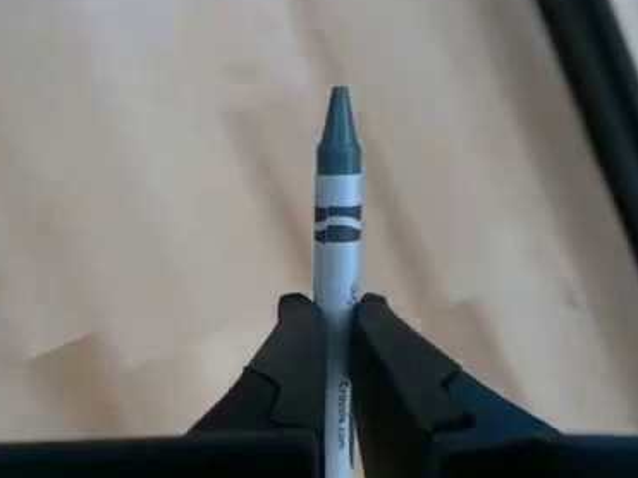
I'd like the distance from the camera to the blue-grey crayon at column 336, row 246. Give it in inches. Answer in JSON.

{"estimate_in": 3.8}

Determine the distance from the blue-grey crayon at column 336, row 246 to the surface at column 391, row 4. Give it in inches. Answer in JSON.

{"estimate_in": 6.8}

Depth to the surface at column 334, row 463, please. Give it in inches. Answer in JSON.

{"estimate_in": 3.9}

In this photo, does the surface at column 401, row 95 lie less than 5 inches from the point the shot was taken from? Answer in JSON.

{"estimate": false}

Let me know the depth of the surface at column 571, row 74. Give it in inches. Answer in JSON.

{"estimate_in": 9.2}

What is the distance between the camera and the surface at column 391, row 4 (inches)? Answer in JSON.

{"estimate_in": 9.2}

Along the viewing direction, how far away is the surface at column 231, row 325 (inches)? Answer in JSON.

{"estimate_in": 9.9}

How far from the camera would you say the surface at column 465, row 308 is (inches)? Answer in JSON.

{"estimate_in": 9.7}

